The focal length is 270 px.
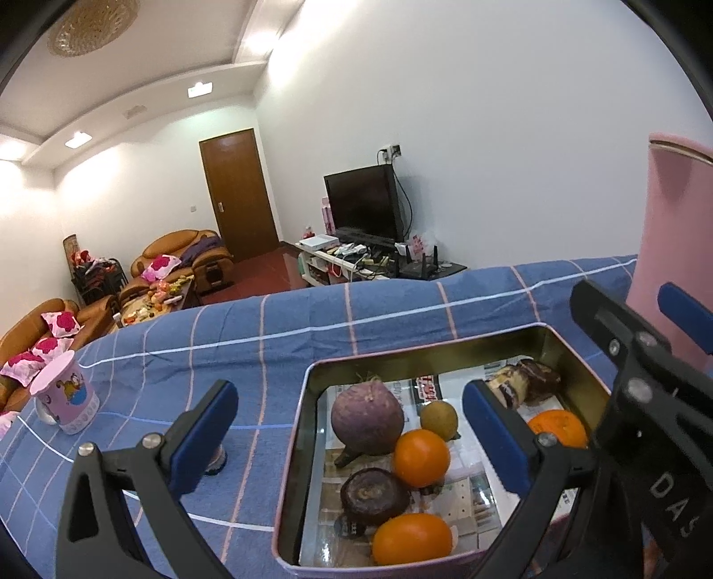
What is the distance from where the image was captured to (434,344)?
19.3 cm

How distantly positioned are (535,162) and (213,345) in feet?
3.682

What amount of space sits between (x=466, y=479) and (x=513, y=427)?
98 millimetres

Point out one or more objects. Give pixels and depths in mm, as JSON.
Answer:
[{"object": "blue checked tablecloth", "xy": [401, 312], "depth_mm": 242}, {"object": "metal tin", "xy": [294, 450], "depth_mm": 137}]

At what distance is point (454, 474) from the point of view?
0.457 ft

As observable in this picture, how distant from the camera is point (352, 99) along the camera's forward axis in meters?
1.488

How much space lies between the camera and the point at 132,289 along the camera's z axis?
2442 mm

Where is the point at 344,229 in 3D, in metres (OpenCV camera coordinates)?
(-0.026, -0.555, 1.956)

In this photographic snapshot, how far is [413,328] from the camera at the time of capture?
235mm

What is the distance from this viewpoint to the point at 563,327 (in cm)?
20.6

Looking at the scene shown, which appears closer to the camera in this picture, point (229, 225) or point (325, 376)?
point (325, 376)

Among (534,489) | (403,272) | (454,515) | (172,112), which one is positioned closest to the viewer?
(534,489)

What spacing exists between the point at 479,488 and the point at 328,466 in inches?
4.01

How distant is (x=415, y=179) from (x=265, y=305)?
1355 millimetres

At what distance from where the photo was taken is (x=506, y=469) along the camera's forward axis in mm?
63

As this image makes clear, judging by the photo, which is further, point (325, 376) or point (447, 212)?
point (447, 212)

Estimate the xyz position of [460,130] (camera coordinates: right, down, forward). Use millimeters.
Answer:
(501, -782, 966)

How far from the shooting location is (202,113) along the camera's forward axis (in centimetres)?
297.1
